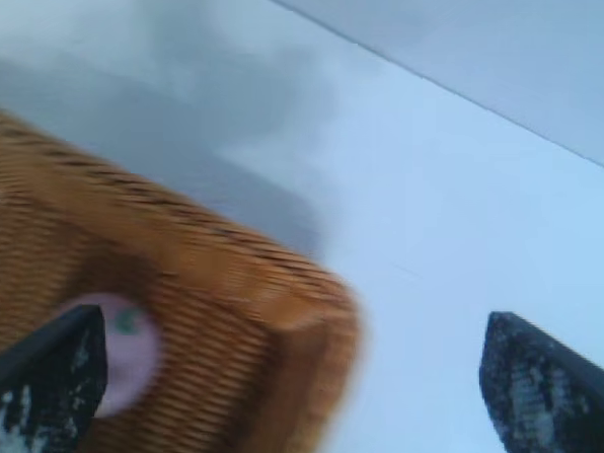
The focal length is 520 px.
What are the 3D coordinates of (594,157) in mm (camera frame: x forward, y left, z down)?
(335, -186, -44)

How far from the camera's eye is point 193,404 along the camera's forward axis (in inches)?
12.31

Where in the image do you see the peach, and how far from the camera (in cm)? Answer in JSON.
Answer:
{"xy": [130, 354], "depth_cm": 30.7}

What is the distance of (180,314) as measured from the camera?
1.053 feet

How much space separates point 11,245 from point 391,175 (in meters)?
0.24

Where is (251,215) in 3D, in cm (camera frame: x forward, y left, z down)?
(32.9, 3.2, -0.7)

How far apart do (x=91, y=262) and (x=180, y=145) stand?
0.09 metres

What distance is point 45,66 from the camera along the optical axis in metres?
0.35

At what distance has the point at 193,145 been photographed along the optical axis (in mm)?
336

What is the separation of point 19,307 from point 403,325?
23.3 centimetres

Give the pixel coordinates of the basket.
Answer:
(241,303)

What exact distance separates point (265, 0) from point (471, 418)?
0.30 m

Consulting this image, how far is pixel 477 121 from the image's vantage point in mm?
339

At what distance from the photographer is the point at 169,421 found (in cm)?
31.1

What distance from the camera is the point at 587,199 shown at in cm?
33.0

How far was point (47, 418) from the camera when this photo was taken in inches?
3.75
